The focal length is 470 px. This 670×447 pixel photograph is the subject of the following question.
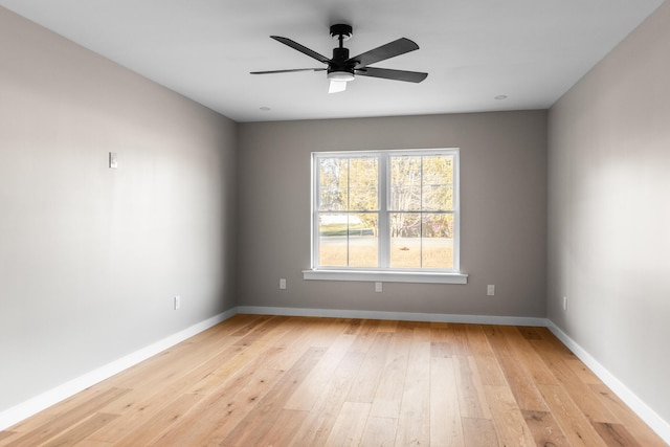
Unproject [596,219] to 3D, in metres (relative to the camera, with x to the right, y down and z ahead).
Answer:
(2.05, -0.03, 3.70)

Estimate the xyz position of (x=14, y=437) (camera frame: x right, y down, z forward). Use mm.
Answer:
(-1745, 1161, 2564)

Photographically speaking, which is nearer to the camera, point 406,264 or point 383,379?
point 383,379

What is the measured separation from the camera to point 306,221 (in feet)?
18.8

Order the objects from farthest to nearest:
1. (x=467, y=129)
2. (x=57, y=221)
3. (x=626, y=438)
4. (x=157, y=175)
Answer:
(x=467, y=129) → (x=157, y=175) → (x=57, y=221) → (x=626, y=438)

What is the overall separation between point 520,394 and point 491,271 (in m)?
2.24

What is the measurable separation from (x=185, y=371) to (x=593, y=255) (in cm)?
335

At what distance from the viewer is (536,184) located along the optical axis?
5.20m

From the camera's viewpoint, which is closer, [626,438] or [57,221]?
[626,438]

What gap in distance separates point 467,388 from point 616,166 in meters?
1.88

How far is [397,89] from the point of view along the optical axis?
4.35 meters

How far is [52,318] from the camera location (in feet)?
9.99

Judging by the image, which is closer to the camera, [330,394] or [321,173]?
[330,394]

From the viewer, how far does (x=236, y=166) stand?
19.2 ft

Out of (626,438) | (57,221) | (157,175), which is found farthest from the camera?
(157,175)

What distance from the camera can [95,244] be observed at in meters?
3.44

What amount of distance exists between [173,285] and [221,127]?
1970 millimetres

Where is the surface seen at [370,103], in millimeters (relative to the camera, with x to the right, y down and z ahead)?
(362, -1244, 4871)

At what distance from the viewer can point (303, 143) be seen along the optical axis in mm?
5734

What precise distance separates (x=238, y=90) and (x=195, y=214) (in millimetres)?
1349

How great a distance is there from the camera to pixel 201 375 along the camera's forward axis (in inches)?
142

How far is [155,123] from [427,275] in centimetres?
327

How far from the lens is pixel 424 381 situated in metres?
3.45
